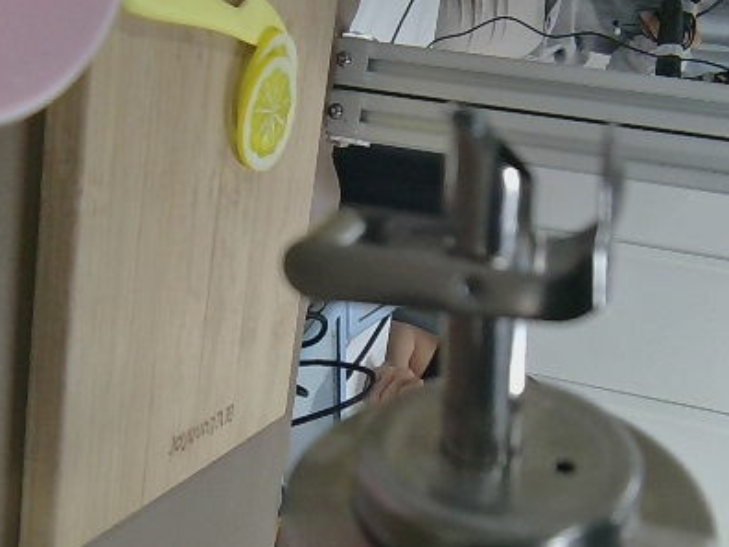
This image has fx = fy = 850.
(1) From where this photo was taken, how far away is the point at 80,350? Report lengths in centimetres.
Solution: 32.4
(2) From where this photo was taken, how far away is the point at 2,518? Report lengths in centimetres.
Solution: 32.1
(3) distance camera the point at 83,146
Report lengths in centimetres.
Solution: 30.8
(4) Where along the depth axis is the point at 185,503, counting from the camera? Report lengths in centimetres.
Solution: 47.3
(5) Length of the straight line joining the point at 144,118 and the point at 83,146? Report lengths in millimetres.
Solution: 37
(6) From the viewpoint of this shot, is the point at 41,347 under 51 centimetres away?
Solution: yep
